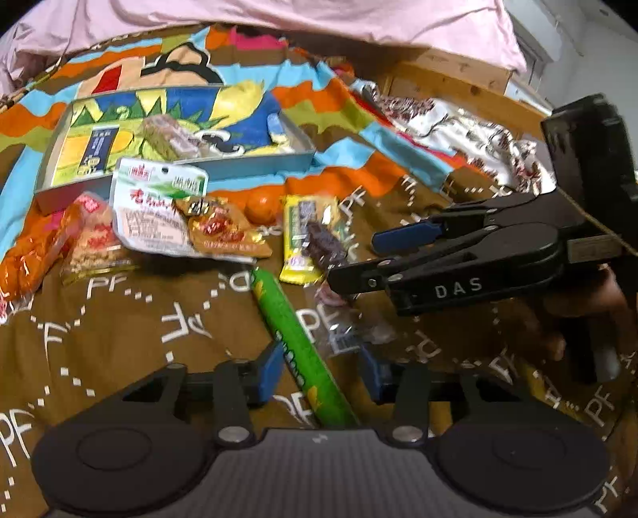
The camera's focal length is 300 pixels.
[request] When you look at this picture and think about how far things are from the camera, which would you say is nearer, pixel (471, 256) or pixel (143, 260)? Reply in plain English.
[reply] Pixel (471, 256), it seems.
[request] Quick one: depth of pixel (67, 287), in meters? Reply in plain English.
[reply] Maybe 0.142 m.
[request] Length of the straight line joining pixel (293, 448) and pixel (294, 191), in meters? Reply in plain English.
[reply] The distance is about 0.290 m.
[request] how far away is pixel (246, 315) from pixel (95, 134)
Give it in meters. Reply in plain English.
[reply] ~0.376 m
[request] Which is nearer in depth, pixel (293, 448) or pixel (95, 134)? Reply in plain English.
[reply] Pixel (293, 448) sits closer.
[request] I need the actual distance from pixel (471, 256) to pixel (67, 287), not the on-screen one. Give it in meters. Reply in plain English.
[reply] My estimate is 0.237 m.
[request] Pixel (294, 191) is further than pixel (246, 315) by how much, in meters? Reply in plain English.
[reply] Something like 0.137 m.
